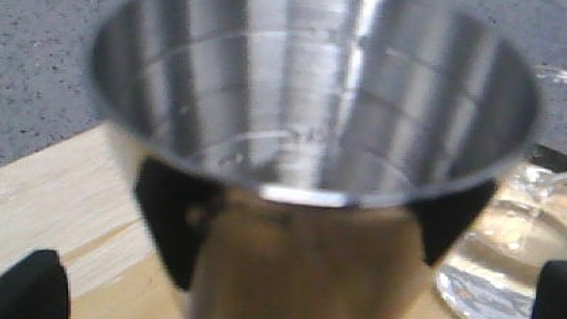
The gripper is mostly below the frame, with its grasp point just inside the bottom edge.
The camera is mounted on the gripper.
Operator: How distant is the jigger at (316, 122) from the gripper fingertips?
Robot: 3.5cm
